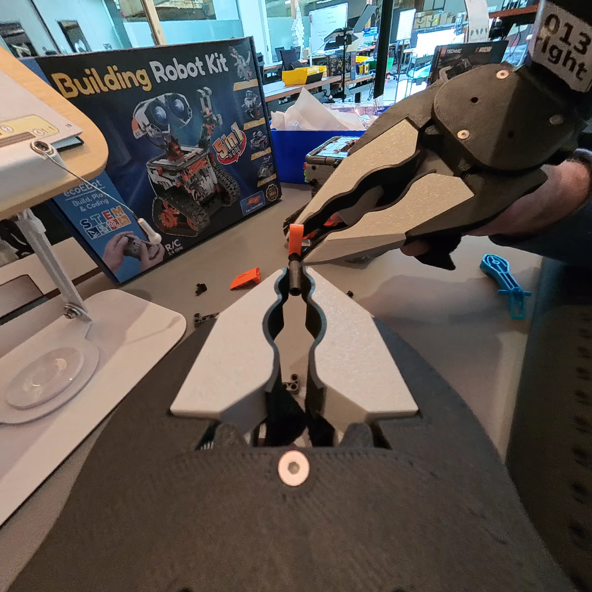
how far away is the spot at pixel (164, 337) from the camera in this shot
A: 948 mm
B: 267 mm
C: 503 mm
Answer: B
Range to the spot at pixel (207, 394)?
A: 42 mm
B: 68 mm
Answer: B
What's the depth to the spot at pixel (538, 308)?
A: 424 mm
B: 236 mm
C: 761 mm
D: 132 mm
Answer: B
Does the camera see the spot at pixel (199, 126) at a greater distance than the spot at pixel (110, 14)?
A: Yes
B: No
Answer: B
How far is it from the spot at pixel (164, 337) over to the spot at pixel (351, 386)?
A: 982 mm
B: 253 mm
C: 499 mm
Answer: B
